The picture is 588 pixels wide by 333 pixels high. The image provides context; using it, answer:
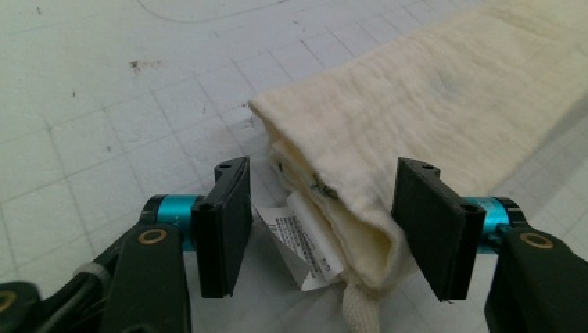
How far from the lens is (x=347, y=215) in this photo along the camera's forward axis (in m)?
0.089

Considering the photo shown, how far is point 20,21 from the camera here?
13.8cm

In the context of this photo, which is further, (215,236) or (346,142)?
(346,142)

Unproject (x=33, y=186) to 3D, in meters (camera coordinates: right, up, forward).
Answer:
(-0.090, -0.007, 0.103)

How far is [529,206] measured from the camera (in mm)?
129

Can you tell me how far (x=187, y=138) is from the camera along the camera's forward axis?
0.121m

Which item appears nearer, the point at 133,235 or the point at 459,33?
the point at 133,235

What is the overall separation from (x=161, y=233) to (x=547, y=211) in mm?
152

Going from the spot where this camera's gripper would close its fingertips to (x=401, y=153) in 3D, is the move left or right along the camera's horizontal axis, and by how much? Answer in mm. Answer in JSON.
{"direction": "right", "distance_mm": 30}

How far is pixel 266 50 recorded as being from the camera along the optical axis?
152 mm

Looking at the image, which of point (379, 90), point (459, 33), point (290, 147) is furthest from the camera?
point (459, 33)

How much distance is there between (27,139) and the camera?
111mm

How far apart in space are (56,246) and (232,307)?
60mm

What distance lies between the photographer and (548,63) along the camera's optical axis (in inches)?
7.11

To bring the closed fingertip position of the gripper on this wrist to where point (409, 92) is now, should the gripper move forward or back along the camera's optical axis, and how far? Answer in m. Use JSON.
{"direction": "forward", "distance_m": 0.025}

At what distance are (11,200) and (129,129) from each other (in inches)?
1.71

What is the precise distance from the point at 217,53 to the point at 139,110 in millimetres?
47

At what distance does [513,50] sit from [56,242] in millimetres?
245

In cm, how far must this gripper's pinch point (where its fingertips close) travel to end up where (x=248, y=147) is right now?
3.3

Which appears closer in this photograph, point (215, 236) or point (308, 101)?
point (215, 236)

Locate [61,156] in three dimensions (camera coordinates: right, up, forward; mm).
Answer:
(-86, 4, 110)

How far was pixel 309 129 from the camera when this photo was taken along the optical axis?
10.1cm

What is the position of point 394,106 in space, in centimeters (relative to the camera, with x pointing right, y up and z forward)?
(4.2, 2.6, 12.7)

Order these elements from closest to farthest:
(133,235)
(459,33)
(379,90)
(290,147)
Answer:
(133,235) < (290,147) < (379,90) < (459,33)

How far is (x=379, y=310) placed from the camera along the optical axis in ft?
0.304

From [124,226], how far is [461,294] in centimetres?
10.2

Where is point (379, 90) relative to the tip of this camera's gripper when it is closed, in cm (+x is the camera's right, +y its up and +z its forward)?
(2.7, 4.0, 1.5)
